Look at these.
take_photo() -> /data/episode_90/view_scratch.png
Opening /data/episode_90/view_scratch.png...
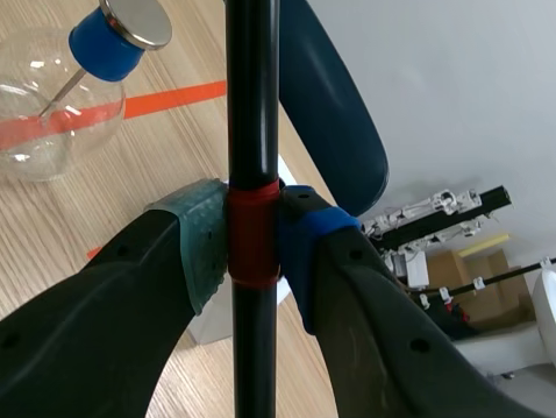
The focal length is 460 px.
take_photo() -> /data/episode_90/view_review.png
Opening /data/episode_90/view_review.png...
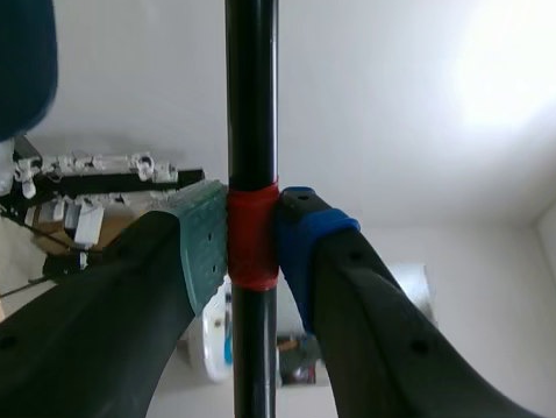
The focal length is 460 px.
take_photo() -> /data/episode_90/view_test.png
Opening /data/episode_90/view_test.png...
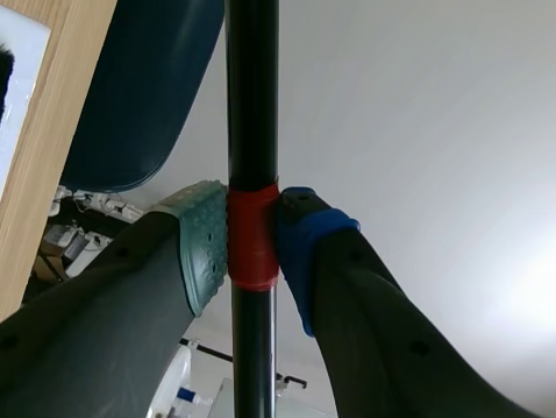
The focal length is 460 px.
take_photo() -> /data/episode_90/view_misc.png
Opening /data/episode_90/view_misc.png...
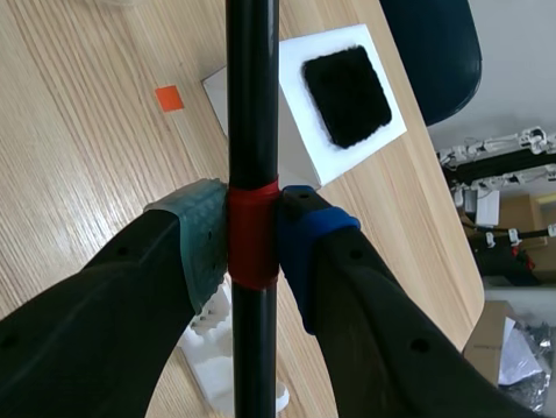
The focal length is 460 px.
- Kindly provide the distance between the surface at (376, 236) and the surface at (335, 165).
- 0.6 feet
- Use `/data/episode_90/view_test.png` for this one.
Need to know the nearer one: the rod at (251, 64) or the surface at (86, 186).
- the rod at (251, 64)
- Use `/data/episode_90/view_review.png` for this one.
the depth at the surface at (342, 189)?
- 6.9 feet
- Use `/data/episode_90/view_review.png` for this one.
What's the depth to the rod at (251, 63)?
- 0.3 feet
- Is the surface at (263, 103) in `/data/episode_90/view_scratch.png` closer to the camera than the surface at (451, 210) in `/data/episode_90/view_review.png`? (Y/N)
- Y
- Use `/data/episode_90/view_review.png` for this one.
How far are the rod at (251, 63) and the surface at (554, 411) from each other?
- 8.5 feet
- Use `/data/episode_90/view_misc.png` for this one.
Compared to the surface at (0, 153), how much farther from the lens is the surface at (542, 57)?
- 3.9 feet
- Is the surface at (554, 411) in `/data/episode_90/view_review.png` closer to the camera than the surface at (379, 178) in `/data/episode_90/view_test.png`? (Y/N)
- N
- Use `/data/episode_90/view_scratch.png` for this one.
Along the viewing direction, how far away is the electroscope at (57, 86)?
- 0.9 feet
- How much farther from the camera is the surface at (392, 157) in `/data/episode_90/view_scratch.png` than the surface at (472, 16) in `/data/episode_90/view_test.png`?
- 2.6 feet
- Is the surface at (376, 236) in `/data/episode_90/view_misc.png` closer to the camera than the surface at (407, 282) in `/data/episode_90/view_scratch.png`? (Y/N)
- Y
